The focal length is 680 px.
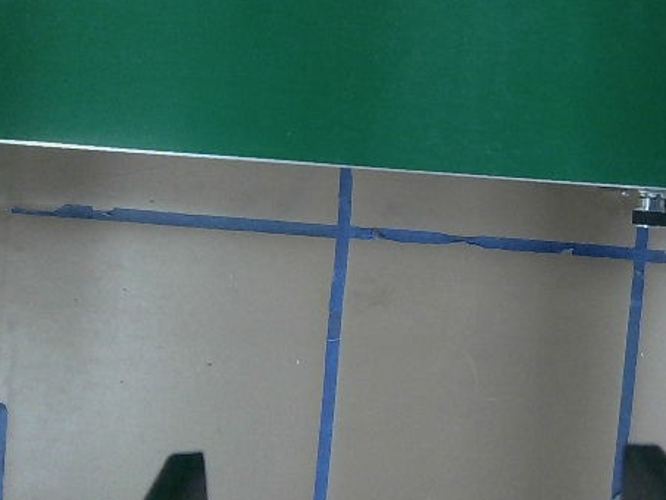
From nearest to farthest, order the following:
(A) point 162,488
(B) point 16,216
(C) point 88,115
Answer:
(A) point 162,488 < (C) point 88,115 < (B) point 16,216

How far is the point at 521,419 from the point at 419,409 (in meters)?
0.082

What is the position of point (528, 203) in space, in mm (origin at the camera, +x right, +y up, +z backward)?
(154, 36, -531)

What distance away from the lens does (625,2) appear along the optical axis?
45.3cm

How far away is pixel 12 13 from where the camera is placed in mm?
445

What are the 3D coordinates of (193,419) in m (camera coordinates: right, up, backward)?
(-0.107, -0.130, -0.537)

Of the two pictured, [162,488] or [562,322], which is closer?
[162,488]

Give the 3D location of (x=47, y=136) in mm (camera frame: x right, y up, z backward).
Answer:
(-185, 74, -448)

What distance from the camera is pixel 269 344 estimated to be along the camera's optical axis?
0.534 metres

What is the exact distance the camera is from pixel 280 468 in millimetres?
542

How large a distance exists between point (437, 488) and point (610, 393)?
0.158m

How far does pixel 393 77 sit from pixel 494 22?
7.8cm

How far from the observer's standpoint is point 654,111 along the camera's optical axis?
1.503ft

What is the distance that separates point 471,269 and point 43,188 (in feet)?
1.089

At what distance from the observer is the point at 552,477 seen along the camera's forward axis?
0.548m

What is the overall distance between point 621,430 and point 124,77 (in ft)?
1.507

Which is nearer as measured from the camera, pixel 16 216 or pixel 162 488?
pixel 162 488

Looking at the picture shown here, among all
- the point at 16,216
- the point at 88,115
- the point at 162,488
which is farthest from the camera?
the point at 16,216

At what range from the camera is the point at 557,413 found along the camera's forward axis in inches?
21.42

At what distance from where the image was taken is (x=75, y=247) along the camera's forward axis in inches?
20.68

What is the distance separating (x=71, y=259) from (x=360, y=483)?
28.2 cm

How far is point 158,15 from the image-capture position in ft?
1.467
